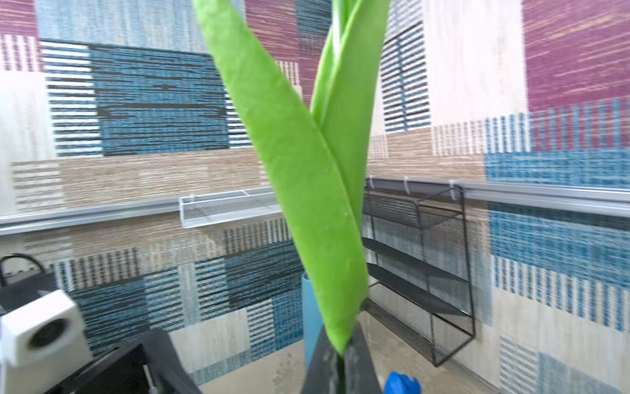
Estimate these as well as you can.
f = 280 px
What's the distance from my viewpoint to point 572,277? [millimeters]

428 mm.

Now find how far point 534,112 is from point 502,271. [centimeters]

28.6 cm.

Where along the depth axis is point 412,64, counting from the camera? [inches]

24.7 in.

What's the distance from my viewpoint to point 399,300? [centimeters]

78.2 cm.

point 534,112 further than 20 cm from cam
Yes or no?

Yes.

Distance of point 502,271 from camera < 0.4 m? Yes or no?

No.

